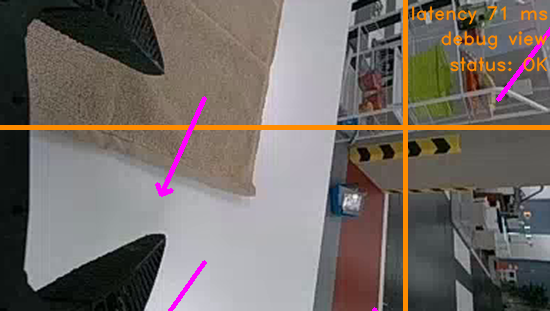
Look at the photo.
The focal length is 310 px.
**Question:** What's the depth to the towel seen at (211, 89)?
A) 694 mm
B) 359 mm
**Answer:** B

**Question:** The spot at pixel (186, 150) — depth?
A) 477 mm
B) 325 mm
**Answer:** B

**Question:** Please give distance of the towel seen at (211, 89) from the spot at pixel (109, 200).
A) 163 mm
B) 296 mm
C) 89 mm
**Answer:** A

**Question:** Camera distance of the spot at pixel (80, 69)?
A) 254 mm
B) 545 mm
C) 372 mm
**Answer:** A

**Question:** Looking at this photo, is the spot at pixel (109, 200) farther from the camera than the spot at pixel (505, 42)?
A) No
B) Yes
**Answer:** A

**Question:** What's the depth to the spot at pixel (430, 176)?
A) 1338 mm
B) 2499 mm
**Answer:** B

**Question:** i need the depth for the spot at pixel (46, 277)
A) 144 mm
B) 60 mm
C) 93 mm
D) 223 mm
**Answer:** D

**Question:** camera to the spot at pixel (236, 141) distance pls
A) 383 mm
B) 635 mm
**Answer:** A

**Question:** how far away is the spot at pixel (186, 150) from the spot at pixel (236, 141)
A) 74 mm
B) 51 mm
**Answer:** A

